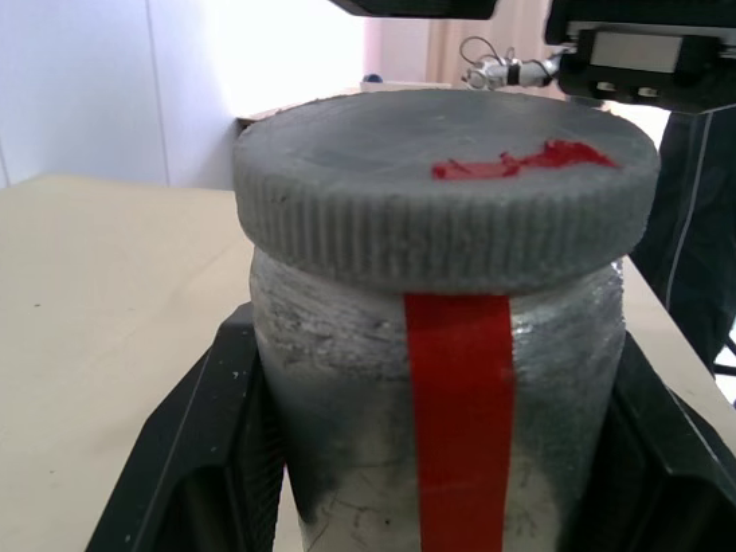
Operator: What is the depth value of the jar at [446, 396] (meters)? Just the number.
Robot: 0.057
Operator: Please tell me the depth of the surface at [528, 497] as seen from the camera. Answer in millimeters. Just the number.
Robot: 63
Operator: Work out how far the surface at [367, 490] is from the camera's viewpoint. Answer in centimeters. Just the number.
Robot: 6.4
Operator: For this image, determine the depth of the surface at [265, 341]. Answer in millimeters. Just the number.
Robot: 67
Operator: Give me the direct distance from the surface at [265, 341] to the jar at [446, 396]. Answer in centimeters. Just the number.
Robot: 2.4
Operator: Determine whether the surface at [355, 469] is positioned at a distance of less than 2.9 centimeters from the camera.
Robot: Nope
